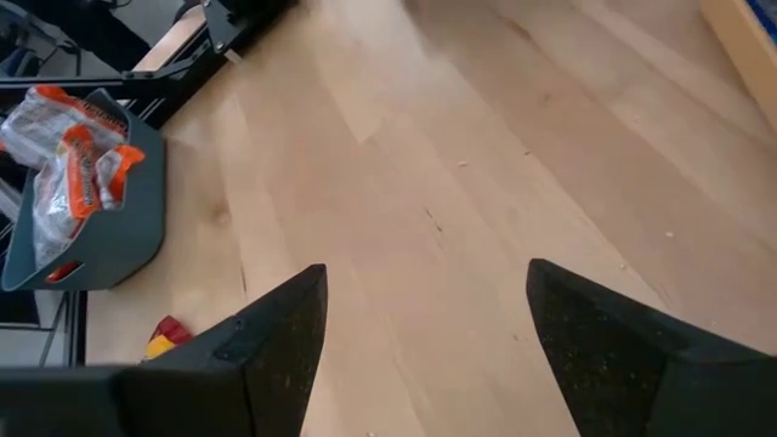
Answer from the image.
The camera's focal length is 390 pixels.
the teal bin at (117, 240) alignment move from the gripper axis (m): 0.27 to the left, 0.09 down
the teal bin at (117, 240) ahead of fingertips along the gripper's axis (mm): 239
